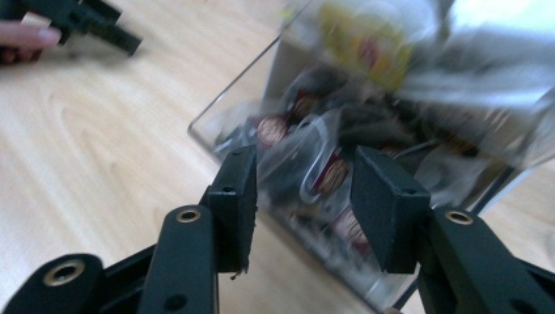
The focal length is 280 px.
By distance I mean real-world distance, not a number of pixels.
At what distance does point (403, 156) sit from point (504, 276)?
9.0cm

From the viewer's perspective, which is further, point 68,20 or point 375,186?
point 68,20

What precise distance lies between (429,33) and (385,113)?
0.070 meters

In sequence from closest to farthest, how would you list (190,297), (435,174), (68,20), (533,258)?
(190,297), (435,174), (533,258), (68,20)

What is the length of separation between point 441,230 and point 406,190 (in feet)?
0.045

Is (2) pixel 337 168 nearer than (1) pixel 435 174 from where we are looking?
No

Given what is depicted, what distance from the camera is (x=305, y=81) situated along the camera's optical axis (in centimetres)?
17.3

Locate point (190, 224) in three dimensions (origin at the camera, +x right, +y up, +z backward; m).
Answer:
(-0.021, -0.016, -0.068)

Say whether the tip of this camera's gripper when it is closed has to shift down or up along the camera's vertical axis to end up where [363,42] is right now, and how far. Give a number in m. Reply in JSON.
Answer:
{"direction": "up", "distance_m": 0.045}

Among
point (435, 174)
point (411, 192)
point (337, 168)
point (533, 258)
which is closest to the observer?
point (411, 192)

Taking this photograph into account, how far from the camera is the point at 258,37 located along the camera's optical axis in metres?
0.403

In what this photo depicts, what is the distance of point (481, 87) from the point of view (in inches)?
2.93

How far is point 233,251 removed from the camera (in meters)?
0.078

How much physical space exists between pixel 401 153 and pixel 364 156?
2.11 inches

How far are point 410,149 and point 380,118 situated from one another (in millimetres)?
21

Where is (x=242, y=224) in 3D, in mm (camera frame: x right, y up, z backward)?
(-9, -18, -78)

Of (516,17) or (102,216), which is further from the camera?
(102,216)

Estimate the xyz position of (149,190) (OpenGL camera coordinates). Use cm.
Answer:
(-9.6, -2.5, -21.5)

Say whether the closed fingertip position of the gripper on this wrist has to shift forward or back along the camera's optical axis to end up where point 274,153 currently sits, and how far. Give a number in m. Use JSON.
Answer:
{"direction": "forward", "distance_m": 0.049}

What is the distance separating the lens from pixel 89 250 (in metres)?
0.180

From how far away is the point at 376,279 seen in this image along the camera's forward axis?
181mm

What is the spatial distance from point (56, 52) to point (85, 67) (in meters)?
0.047

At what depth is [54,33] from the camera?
28.7cm

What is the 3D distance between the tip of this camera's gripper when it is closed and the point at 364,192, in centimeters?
2.7

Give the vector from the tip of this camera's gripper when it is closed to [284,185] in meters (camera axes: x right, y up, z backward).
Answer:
(-0.004, -0.007, -0.047)

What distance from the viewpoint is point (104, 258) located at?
0.178 m

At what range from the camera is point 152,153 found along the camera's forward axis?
239 mm
